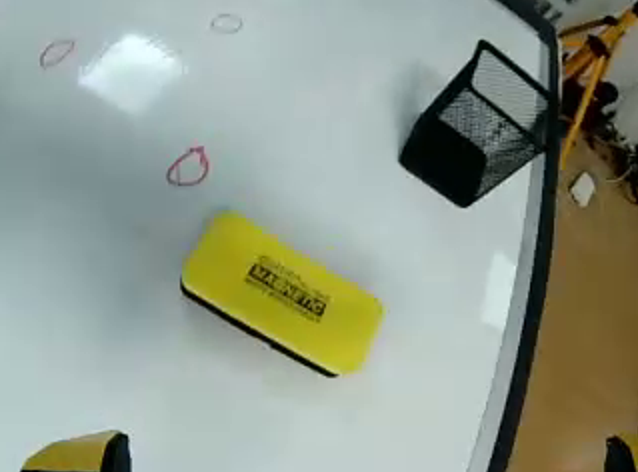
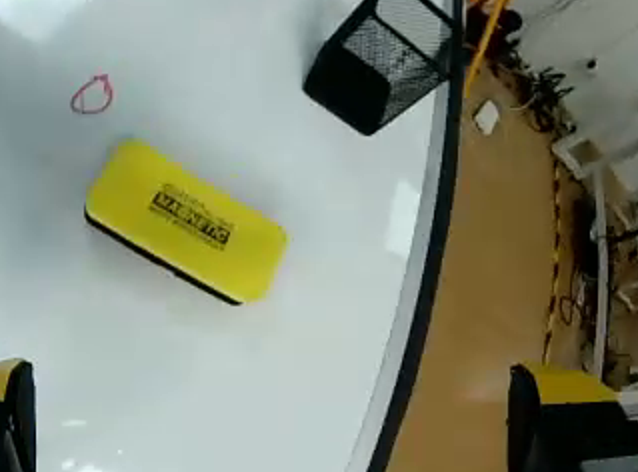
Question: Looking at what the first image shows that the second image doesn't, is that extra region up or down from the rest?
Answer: up

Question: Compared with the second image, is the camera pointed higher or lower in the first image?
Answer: higher

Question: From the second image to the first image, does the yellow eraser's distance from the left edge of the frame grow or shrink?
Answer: grow

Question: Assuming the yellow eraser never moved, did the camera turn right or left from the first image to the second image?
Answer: right

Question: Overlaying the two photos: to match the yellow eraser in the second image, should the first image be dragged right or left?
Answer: left

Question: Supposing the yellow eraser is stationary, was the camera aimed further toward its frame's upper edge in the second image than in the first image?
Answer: no

